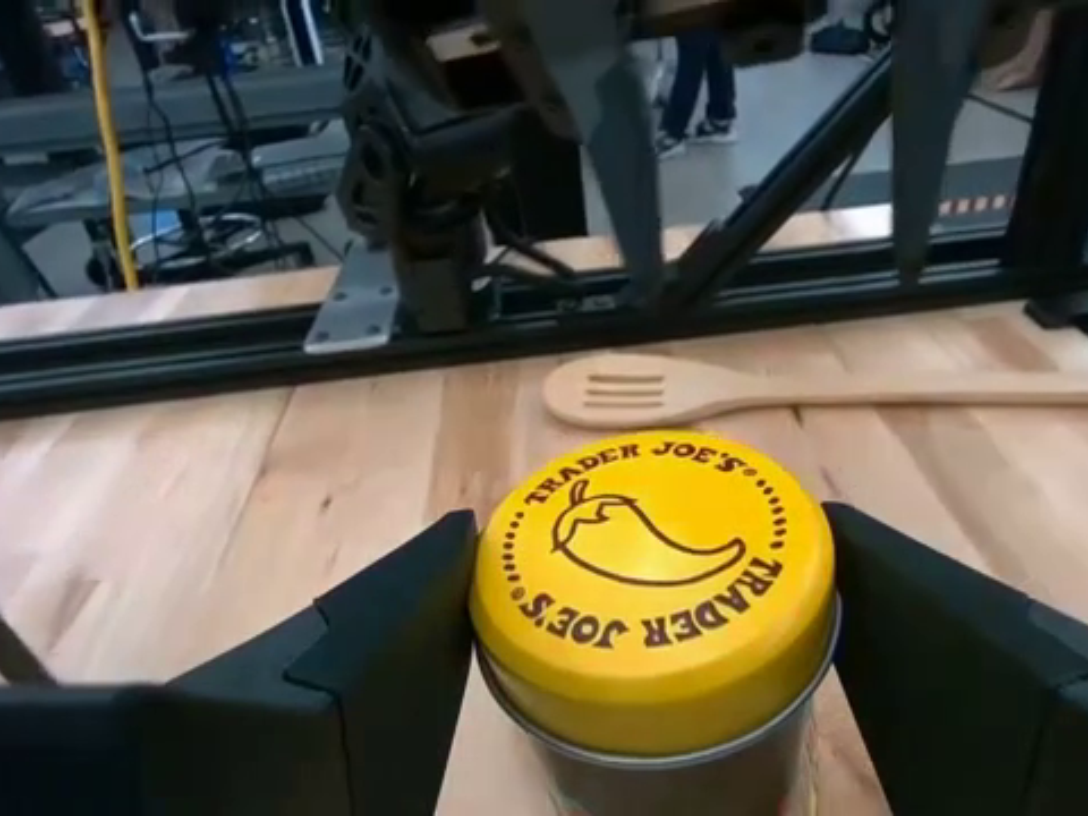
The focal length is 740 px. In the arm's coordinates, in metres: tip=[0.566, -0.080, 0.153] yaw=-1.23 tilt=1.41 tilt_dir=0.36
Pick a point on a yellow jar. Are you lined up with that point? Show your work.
Yellow jar: pixel (651, 595)
Spot straight below the gripper: (656, 543)
Offset right in the image ≈ -0.001 m
Offset up in the image ≈ -0.022 m
Image right, in the arm's axes = (cos(yaw), sin(yaw)) = (cos(-1.23), sin(-1.23)) = (0.334, -0.942)
Image up, in the arm's axes = (-sin(yaw), cos(yaw)) = (0.942, 0.334)
Move = offset right × image right + offset up × image up = -0.001 × (0.334, -0.942) + (-0.022) × (0.942, 0.334) = (-0.021, -0.006) m
Target = tip + move = (0.566, -0.080) + (-0.021, -0.006) = (0.545, -0.086) m
Distance to move = √((-0.021)² + (-0.006)²) = 0.022 m
Lined up (within 0.02 m)? 0.022 ≥ 0.02, so no
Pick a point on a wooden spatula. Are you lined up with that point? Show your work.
Wooden spatula: pixel (833, 393)
Spot straight below the gripper: (656, 543)
Offset right in the image ≈ 0.102 m
Offset up in the image ≈ 0.247 m
Image right, in the arm's axes = (cos(yaw), sin(yaw)) = (cos(-1.23), sin(-1.23)) = (0.334, -0.942)
Image up, in the arm's axes = (-sin(yaw), cos(yaw)) = (0.942, 0.334)
Move = offset right × image right + offset up × image up = 0.102 × (0.334, -0.942) + 0.247 × (0.942, 0.334) = (0.267, -0.014) m
Target = tip + move = (0.566, -0.080) + (0.267, -0.014) = (0.833, -0.094) m
Distance to move = √(0.267² + (-0.014)²) = 0.267 m
Lined up (within 0.02 m)? 0.267 ≥ 0.02, so no
